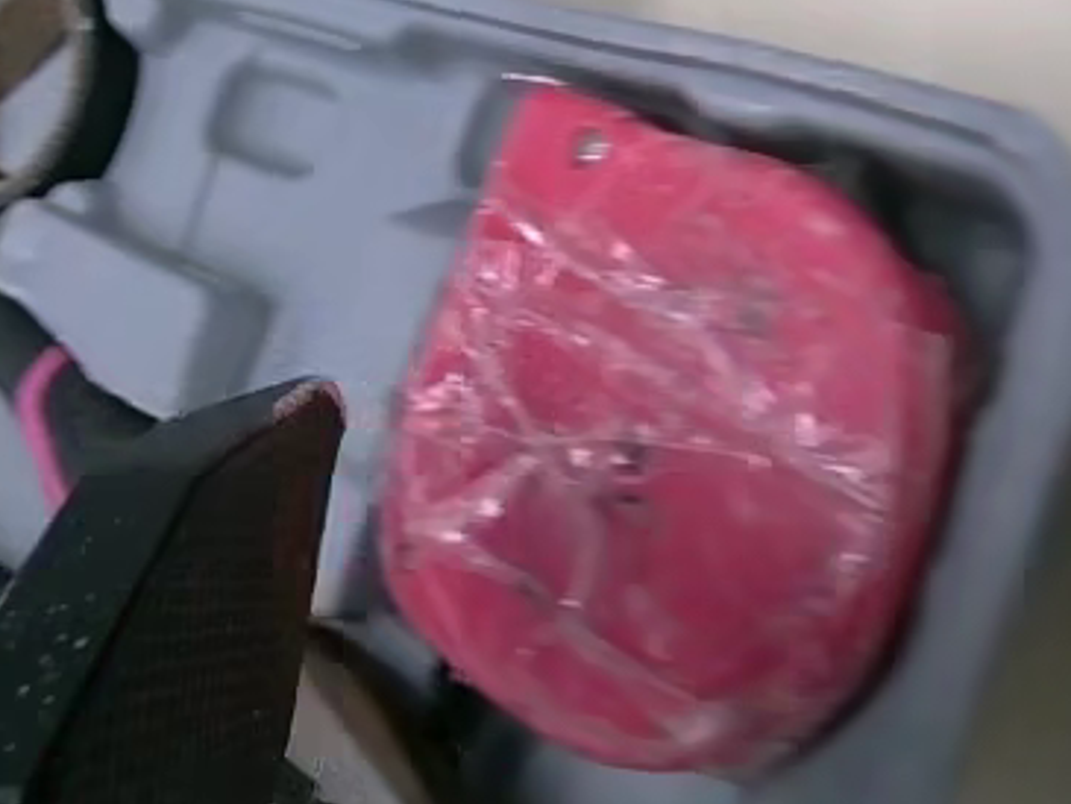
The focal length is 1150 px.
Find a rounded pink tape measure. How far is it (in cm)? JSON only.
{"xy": [664, 470], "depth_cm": 10.5}
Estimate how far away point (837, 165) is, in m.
0.104
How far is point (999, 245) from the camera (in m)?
0.097
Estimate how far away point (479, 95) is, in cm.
13.4
